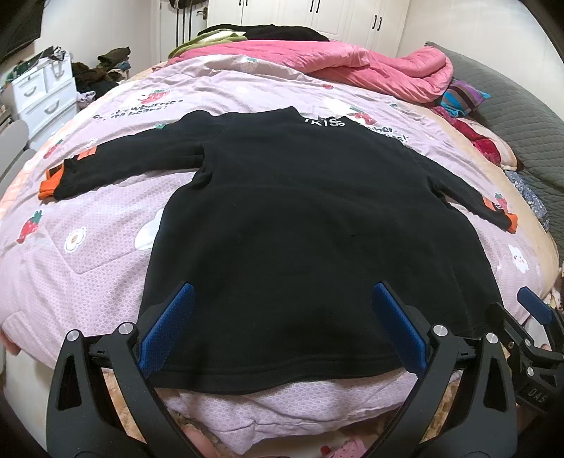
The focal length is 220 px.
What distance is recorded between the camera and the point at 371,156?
34.7 centimetres

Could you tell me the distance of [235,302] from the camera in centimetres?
15.2

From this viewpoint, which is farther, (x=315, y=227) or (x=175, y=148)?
(x=175, y=148)

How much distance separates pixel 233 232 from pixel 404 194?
26.0cm

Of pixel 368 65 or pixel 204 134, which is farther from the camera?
pixel 368 65

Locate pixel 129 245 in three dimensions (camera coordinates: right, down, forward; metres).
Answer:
(-0.151, 0.021, 0.177)

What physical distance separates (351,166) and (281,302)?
0.241 meters

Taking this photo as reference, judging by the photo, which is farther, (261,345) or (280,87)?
(280,87)

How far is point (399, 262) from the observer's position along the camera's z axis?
20.0cm

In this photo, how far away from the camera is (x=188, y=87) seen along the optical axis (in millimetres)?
481

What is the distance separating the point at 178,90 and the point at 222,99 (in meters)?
0.182

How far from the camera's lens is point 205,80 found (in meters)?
0.496

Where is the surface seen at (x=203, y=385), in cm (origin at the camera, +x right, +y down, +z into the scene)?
(-5.4, 11.1, 11.2)

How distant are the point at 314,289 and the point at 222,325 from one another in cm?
7.8

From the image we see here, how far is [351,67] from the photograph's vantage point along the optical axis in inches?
32.67

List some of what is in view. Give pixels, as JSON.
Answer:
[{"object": "lilac cartoon-print quilt", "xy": [88, 246]}]

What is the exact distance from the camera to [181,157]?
0.264 meters

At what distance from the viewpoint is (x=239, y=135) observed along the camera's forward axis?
1.038 feet
